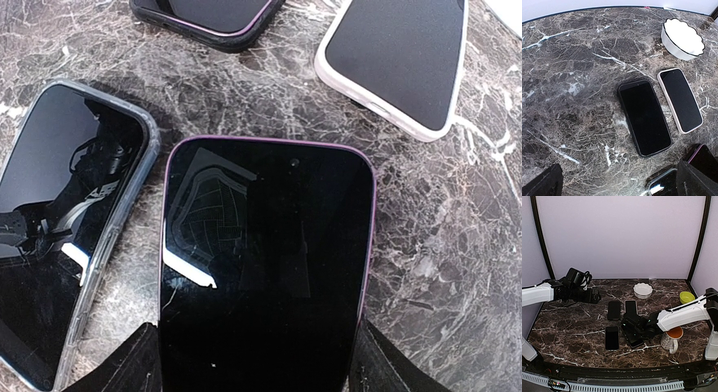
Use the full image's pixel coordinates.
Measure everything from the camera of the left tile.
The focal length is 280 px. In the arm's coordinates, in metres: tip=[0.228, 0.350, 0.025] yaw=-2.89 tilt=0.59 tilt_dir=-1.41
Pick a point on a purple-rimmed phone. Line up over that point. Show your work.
Purple-rimmed phone: pixel (265, 269)
Spot straight below the gripper: (254, 339)
Gap right in the picture: about 0.004 m
Gap up in the picture: about 0.027 m
Picture right, in the arm's axes = (cos(yaw), sin(yaw)) = (cos(-2.89), sin(-2.89)) = (-0.969, -0.249)
Picture up, in the arm's axes = (-sin(yaw), cos(yaw)) = (0.249, -0.969)
Move = gap right * picture right + gap up * picture up = 0.004 * (-0.969, -0.249) + 0.027 * (0.249, -0.969) = (0.003, -0.027) m
Target = tip + move = (0.228, 0.350) + (0.003, -0.027) = (0.231, 0.323) m
Length of the move = sqrt(0.003^2 + (-0.027)^2) = 0.027 m
Lined up to begin with (within 0.02 m)? 0.027 >= 0.02, so no
